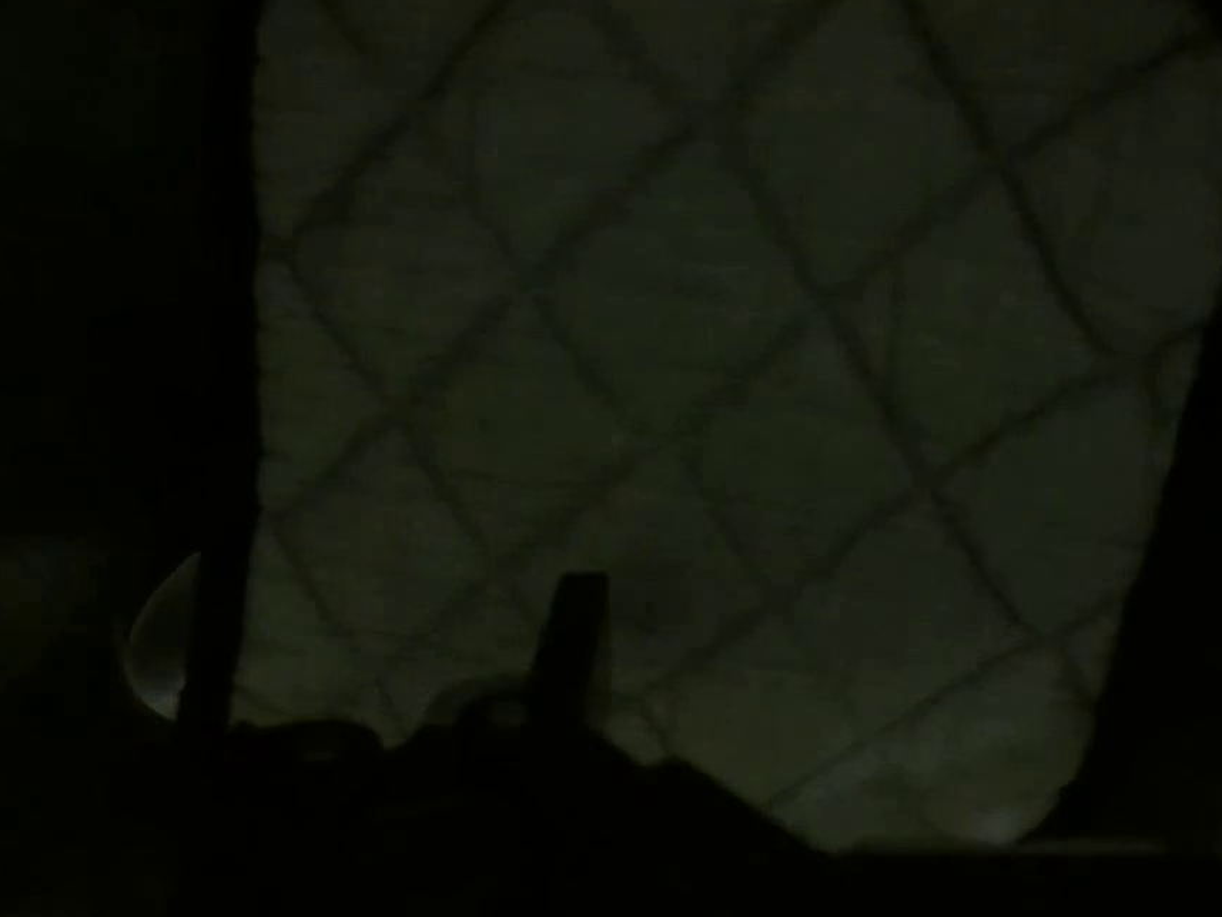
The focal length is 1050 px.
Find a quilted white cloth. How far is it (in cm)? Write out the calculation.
Location: (746, 258)
Opposite edges: (262, 395), (1173, 420)
Apparent size = √((1173 − 262)² + (420 − 395)²) = 911 px
Physical size ≈ 14.2 cm
Distance = focal length × physical size ÷ apparent size = 1050 × 14.2 ÷ 911 = 16.4 cm
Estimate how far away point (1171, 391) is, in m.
0.158
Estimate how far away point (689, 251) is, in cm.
15.2
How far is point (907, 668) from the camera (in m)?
0.172
